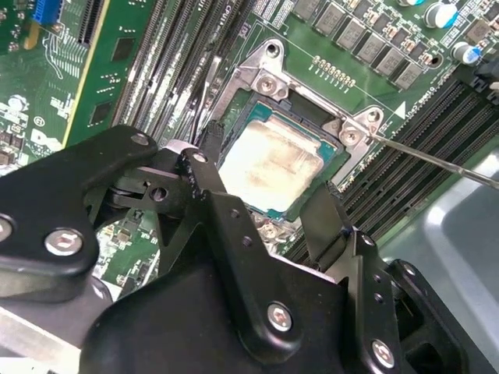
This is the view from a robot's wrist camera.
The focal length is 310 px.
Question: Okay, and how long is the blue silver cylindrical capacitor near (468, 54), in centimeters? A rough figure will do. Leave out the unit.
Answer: 1

